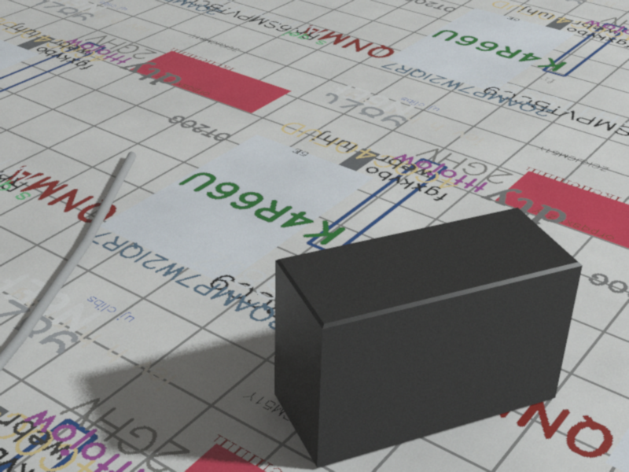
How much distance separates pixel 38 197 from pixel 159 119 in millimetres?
100

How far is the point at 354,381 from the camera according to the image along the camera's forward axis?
341 mm

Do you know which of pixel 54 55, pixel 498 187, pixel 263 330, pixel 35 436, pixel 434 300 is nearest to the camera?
pixel 434 300

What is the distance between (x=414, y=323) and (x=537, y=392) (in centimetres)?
7.4

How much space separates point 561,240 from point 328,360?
194mm

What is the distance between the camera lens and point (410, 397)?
356 mm

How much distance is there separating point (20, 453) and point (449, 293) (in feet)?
0.522

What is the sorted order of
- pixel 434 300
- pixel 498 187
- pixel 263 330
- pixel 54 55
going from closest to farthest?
pixel 434 300 → pixel 263 330 → pixel 498 187 → pixel 54 55

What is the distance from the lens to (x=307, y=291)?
0.337m

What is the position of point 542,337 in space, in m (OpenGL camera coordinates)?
(0.081, -0.036, -0.368)

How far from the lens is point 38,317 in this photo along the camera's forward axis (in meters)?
0.419

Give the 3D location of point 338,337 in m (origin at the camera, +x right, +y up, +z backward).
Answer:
(0.008, -0.032, -0.327)

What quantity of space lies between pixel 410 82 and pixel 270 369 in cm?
28.2

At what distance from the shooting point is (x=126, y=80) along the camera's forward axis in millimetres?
620

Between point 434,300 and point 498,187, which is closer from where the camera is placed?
point 434,300

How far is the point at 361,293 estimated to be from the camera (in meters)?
0.337

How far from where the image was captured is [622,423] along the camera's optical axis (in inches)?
14.96

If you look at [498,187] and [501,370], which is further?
[498,187]

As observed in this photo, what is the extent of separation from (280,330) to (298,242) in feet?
0.381

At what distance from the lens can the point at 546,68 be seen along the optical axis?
652mm

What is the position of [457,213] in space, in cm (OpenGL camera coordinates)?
(7.0, 1.1, -50.2)

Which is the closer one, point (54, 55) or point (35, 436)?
point (35, 436)

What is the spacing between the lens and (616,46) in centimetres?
68.7
